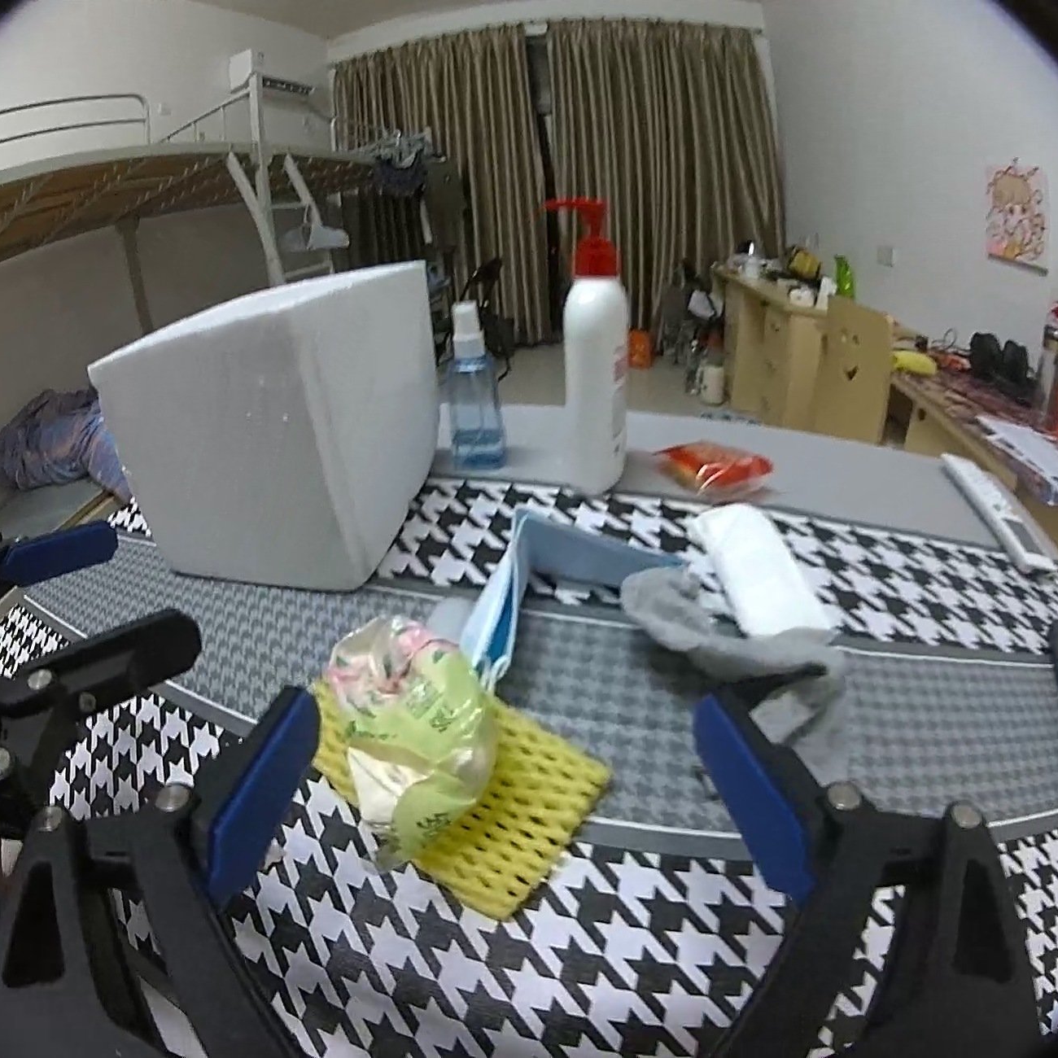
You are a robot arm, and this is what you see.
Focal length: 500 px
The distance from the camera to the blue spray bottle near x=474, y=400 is 35.5 centimetres.
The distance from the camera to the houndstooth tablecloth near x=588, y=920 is 13.0 centimetres.
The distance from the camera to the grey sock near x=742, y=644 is 16.5 centimetres.
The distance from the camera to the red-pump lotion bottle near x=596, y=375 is 28.8 centimetres.
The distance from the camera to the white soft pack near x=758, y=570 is 24.0 centimetres.
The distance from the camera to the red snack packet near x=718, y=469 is 32.1 centimetres.
